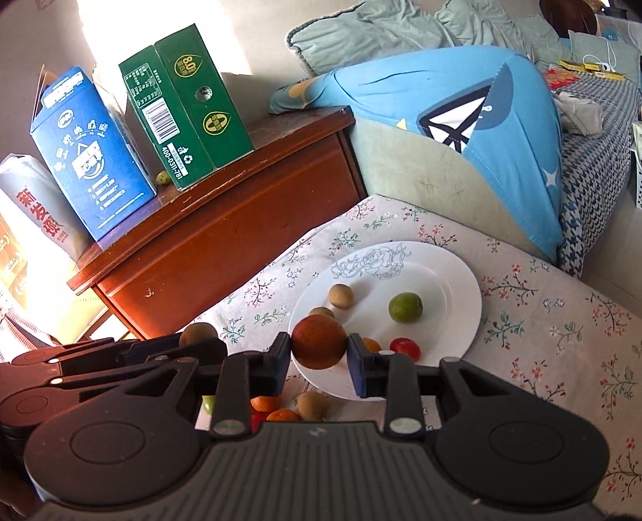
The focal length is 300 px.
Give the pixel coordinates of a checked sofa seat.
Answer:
(593, 168)

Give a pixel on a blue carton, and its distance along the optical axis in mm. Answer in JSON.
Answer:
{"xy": [94, 160], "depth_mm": 346}

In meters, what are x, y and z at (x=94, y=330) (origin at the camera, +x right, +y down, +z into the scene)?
(-0.440, 0.123, 0.465)

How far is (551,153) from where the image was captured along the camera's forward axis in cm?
19.8

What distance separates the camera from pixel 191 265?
1.341ft

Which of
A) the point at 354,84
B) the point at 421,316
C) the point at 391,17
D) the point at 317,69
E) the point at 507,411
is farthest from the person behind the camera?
the point at 391,17

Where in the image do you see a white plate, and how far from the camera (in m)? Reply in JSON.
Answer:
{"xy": [453, 289], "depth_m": 0.279}

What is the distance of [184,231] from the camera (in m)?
0.382

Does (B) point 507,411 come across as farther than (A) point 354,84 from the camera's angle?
No

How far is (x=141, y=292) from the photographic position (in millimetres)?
385

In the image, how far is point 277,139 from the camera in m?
0.376

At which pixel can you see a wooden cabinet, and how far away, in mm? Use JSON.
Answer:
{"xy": [225, 225], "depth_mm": 408}

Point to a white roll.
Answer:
(36, 200)

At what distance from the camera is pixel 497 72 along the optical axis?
0.184m

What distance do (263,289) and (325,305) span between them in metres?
0.118

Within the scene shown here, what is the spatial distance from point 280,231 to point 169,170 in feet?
0.635

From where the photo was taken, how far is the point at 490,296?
0.852ft

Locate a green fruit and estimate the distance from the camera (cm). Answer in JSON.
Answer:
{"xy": [405, 307], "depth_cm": 26.6}

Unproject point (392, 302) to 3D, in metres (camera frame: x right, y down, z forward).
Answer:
(0.072, 0.032, 0.277)

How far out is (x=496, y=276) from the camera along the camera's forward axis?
27.1 cm

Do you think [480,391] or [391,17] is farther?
[391,17]

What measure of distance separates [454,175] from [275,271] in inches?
10.95

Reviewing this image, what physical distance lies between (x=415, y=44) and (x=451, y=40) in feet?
0.553
